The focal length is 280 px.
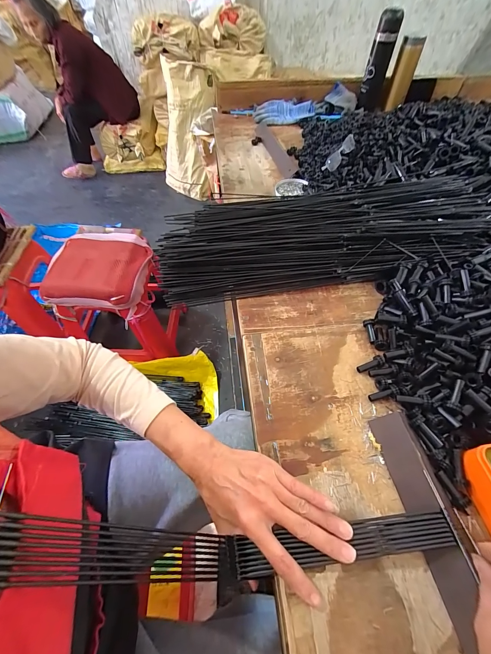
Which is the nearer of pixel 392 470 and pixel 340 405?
pixel 392 470

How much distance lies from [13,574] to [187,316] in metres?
1.224

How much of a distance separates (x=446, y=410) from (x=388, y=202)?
1.204ft

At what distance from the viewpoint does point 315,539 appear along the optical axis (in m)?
0.278

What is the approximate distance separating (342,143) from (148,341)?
86.6cm

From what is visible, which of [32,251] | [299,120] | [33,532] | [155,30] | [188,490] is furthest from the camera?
[155,30]

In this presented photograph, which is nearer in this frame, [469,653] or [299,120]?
[469,653]

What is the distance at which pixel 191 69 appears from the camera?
152.3 cm

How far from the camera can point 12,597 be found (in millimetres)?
176

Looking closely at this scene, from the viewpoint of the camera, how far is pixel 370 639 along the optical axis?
25.7 cm

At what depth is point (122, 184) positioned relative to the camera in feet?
6.361

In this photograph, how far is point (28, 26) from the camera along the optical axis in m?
1.420

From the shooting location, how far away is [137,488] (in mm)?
392

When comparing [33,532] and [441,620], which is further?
[441,620]

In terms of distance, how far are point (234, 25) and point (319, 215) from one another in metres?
1.696

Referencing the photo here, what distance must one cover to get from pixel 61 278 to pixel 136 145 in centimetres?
153.3

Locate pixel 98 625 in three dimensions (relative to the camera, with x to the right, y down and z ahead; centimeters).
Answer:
(-16.9, 34.2, 32.4)

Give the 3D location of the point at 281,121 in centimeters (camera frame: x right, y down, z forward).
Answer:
(11.1, -64.3, 87.9)

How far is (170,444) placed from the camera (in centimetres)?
34.4

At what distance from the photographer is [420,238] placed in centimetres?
48.5

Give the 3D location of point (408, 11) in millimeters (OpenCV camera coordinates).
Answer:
(962, -1870, 1670)

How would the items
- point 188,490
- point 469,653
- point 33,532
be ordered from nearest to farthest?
point 33,532
point 469,653
point 188,490

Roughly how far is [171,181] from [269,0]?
3.991 feet
